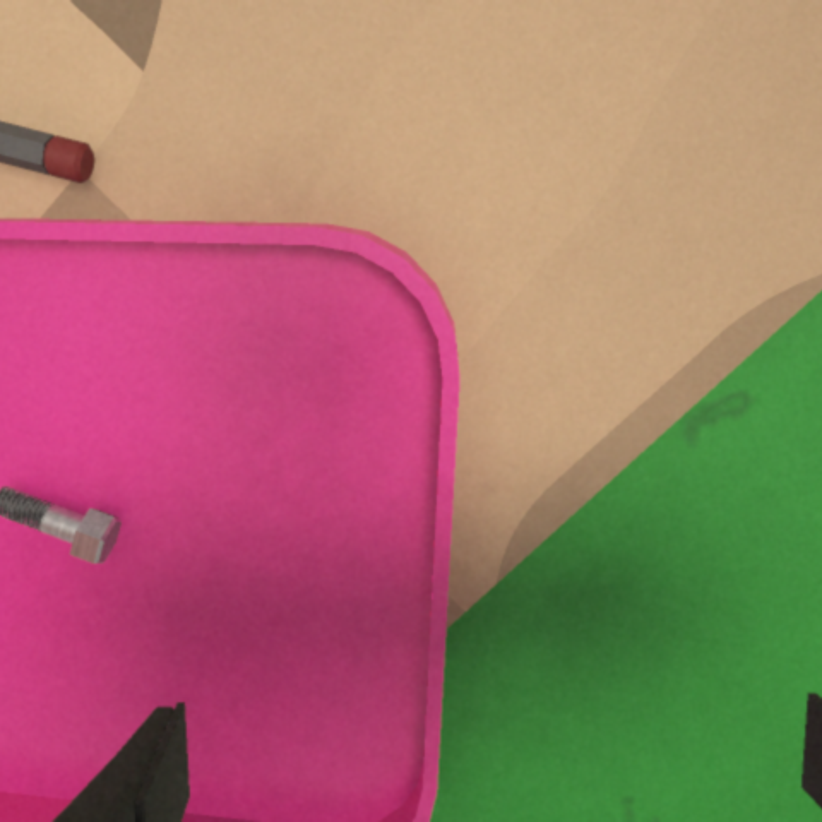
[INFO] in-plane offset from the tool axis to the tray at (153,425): Left 7 cm and up 3 cm.
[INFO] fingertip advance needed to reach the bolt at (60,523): 9 cm.
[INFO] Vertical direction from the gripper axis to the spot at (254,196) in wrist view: Up.
